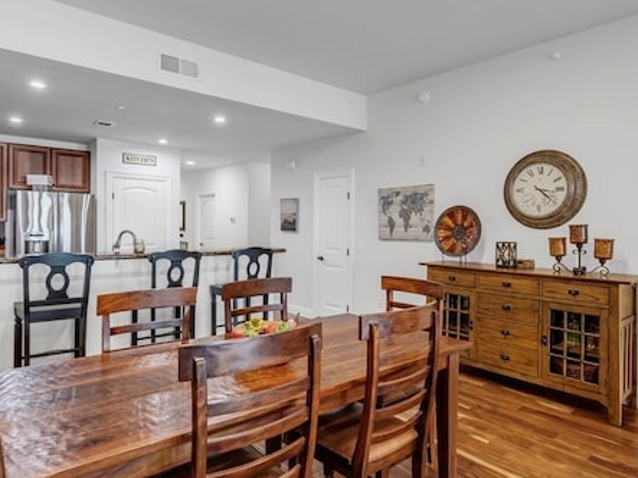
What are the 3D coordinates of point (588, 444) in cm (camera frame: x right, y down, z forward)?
(165, 125, 272)

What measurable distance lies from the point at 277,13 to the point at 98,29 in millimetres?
1317

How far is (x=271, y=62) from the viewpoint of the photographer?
4.12 m

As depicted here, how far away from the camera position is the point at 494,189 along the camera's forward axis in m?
4.08

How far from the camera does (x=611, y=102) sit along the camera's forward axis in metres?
3.36

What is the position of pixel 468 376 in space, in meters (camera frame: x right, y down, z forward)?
(1.33, 1.22, 3.93)

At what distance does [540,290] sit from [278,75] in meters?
3.07

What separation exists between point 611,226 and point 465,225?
3.88ft

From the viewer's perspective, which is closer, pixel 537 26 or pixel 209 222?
pixel 537 26

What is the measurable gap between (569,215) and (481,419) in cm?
180

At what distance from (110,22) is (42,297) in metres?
2.14

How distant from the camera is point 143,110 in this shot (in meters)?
4.42

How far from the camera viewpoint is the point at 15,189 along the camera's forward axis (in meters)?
5.80

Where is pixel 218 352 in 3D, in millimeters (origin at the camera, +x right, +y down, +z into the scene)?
(-270, 301, 1181)

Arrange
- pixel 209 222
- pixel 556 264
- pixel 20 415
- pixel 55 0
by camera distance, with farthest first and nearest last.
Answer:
1. pixel 209 222
2. pixel 556 264
3. pixel 55 0
4. pixel 20 415

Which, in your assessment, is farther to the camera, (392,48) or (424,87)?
(424,87)

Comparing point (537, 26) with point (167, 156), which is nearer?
point (537, 26)

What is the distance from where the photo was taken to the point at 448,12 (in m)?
3.16

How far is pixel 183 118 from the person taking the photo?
188 inches

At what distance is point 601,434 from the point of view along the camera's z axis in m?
2.85

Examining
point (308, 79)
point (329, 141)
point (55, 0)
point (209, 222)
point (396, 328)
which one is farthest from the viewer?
point (209, 222)

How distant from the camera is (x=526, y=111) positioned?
384 centimetres

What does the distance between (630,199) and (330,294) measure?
349cm
